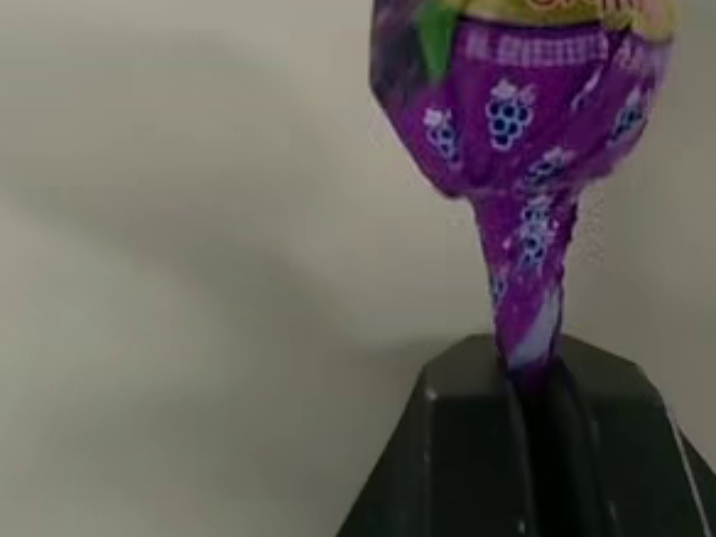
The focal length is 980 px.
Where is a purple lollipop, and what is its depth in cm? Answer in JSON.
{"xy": [521, 62], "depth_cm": 8.0}
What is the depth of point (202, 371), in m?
0.10
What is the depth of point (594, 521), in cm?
6.6
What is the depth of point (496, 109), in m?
0.08
